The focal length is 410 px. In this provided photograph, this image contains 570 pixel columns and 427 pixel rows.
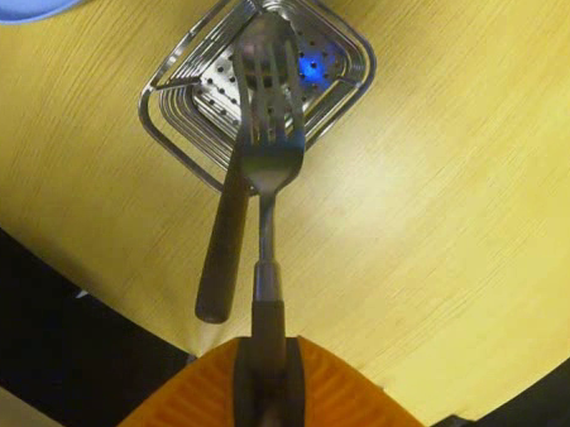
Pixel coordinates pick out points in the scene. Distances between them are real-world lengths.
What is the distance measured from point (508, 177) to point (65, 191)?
0.34 metres

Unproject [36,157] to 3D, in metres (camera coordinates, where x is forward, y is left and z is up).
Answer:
(0.283, 0.197, 0.048)

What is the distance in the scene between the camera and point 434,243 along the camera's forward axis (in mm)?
298

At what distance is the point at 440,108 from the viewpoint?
0.26 meters

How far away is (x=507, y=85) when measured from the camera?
25.5cm

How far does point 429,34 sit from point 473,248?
18.6 cm

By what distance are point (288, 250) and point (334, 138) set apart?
9.9cm

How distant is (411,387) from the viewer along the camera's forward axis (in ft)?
1.17

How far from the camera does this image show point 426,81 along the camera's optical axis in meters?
0.25

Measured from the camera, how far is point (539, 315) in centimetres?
33.1

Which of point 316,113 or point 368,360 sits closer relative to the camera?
point 316,113

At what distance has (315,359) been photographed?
12.5 cm

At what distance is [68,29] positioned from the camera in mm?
241

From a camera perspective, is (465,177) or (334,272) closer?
(465,177)

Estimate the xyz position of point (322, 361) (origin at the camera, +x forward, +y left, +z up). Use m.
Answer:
(0.123, -0.012, -0.054)

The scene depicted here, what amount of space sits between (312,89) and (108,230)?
0.648 ft

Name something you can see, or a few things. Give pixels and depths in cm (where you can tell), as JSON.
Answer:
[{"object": "wire cutlery holder", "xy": [340, 72]}, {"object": "wooden table", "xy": [466, 217], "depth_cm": 29.1}, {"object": "dark handle", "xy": [223, 255]}, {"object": "metal fork", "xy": [273, 148]}]

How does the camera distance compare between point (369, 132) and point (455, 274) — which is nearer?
point (369, 132)
